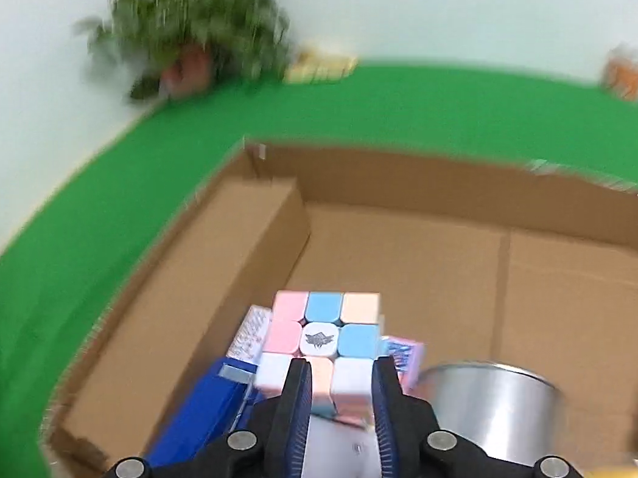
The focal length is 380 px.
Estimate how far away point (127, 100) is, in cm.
75.4
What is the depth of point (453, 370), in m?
0.180
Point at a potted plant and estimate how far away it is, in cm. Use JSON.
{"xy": [206, 25], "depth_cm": 65.9}
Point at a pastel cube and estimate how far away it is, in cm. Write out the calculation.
Location: (318, 341)
Opposite edges: (300, 338), (337, 341)
Span in the image = sqrt((337 - 300)^2 + (341 - 338)^2) = 37 px
Physical span: about 2.0 cm
Distance from the camera = focal length * physical span / span in the image = 380 * 2.0 / 37 = 20.5 cm
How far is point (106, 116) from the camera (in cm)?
71.6
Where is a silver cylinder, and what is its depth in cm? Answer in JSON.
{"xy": [500, 407], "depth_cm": 15.9}
